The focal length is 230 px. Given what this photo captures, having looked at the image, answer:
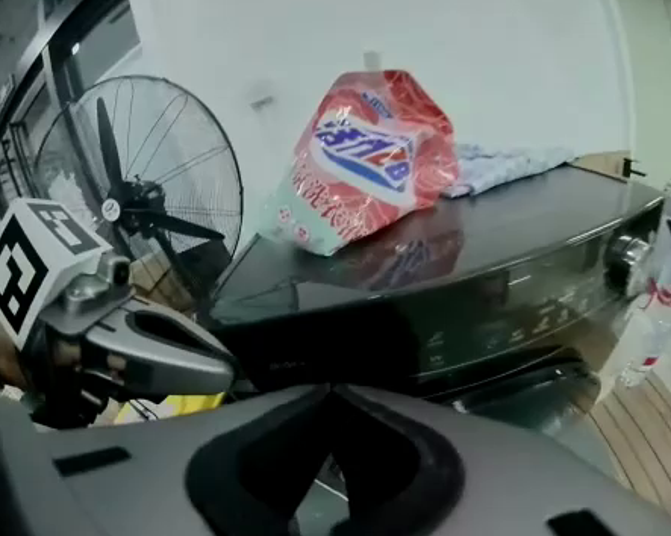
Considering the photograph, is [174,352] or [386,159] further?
[386,159]

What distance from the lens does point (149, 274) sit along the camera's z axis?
947mm

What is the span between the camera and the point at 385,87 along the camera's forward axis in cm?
23.7

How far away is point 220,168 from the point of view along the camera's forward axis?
0.61 metres

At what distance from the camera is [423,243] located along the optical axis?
0.680 ft

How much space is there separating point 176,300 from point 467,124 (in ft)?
5.13

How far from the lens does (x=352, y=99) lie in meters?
0.25

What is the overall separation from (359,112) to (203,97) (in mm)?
796

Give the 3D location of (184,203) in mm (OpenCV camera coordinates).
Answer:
(-495, -214, 658)

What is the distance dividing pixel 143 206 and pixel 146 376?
27.56 inches

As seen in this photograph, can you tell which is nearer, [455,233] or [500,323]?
[500,323]

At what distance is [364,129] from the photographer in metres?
0.26

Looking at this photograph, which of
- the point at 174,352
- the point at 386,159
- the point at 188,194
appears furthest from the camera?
the point at 188,194

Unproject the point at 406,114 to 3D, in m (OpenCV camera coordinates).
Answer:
(0.090, -0.195, 0.253)

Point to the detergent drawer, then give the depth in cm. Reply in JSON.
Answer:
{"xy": [305, 336], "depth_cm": 18.5}

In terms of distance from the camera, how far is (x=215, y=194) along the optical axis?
64.8 centimetres

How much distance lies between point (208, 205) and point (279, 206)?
53.5 centimetres

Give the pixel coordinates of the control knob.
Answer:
(629, 255)

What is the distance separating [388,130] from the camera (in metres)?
0.26
